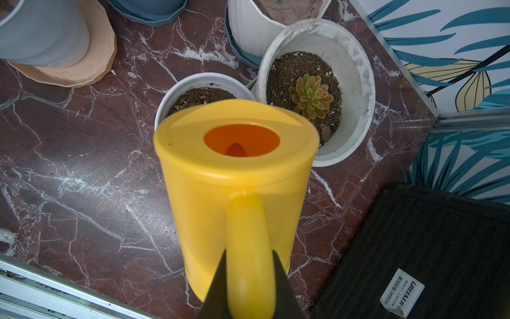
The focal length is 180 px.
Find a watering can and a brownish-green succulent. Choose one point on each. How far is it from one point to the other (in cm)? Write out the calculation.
Watering can: at (255, 158), depth ≈ 7.9 cm
Brownish-green succulent: at (310, 95), depth ≈ 24.5 cm
Gap across the image ≈ 11.2 cm
Depth gap = 24.5 - 7.9 = 16.6 cm
Total distance = sqrt(gap across the image^2 + depth gap^2) = sqrt(11.2^2 + 16.6^2) = 20.0 cm
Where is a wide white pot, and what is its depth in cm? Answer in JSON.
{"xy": [255, 30], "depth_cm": 24.2}
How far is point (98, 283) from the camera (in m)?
0.298
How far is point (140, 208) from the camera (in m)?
0.306
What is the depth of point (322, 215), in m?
0.410
